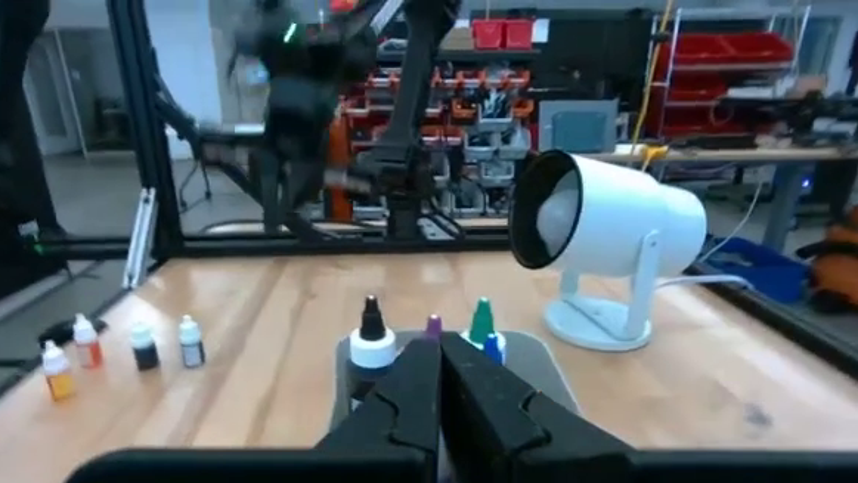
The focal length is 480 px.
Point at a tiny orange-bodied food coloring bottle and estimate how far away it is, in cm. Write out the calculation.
Location: (58, 371)
Endpoints: (48, 341), (66, 397)
Span in pixels = √((66 − 48)² + (397 − 341)²) = 59 px
Real span ≈ 4.9 cm
Distance = focal length × real span / span in pixels = 480 × 4.9 / 59 = 39.9 cm
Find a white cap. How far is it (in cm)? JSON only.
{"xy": [141, 334], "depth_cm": 43.0}
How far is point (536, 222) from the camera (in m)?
0.473
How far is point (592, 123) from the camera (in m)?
2.109
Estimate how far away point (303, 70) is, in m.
0.479
